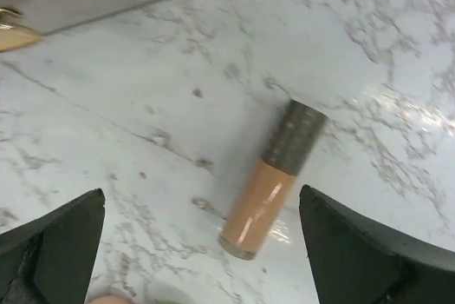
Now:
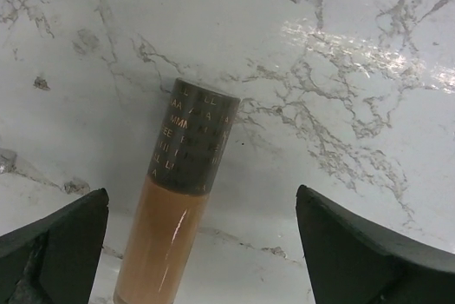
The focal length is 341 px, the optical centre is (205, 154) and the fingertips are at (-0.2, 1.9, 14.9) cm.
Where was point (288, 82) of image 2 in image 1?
[362, 113]
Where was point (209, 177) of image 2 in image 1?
[300, 165]
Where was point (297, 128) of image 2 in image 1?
[365, 146]
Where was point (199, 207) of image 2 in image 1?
[290, 183]
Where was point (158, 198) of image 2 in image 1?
[265, 171]
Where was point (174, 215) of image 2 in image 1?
[273, 185]
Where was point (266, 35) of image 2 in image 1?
[351, 81]
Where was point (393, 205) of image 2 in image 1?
[432, 213]
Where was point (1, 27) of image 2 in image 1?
[181, 56]
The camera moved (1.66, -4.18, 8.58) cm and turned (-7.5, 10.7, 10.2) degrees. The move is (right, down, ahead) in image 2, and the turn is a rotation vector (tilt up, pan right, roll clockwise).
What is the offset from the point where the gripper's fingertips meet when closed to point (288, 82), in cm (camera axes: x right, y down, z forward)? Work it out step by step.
Match in image 1: (362, 113)
Lens distortion: small
Without the rotation = (362, 113) rotated by (7.5, -10.7, -10.2) degrees = (281, 50)
Parallax in y = 50 - 82 = -32 px
Pixels from centre = 50 - 154 = -104 px
Depth = (focal length * move down - pixels from centre * move ahead) / parallax = (341 * (-4.18) - (-104) * 8.58) / (-32) = (-1425.38 - (-892.32)) / (-32) = -533.06 / (-32) = 16.7 cm
Right of the camera = (x - centre x) * depth / focal length = (288 - 205) * 16.7 / 341 = 4.1 cm
Down from the camera = (y - centre y) * depth / focal length = (82 - 154) * 16.7 / 341 = -3.5 cm
From the fingertips = (right, down, depth) - fingertips = (4.1, -3.5, 16.7) - (-0.2, 1.9, 14.9) = (4.3, -5.4, 1.8) cm
Is that point where the fingertips would close? no
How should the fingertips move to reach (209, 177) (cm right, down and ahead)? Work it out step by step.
Match in image 1: (300, 165)
Lens distortion: small
Without the rotation = (300, 165) rotated by (7.5, -10.7, -10.2) degrees = (231, 110)
Parallax in y = 110 - 177 = -67 px
Pixels from centre = 110 - 154 = -44 px
Depth = (focal length * move down - pixels from centre * move ahead) / parallax = (341 * (-4.18) - (-44) * 8.58) / (-67) = (-1425.38 - (-377.52)) / (-67) = -1047.86 / (-67) = 15.6 cm
Right of the camera = (x - centre x) * depth / focal length = (209 - 205) * 15.6 / 341 = 0.2 cm
Down from the camera = (y - centre y) * depth / focal length = (177 - 154) * 15.6 / 341 = 1.1 cm
From the fingertips = (right, down, depth) - fingertips = (0.2, 1.1, 15.6) - (-0.2, 1.9, 14.9) = (0.4, -0.8, 0.7) cm
Is that point where the fingertips would close? maybe
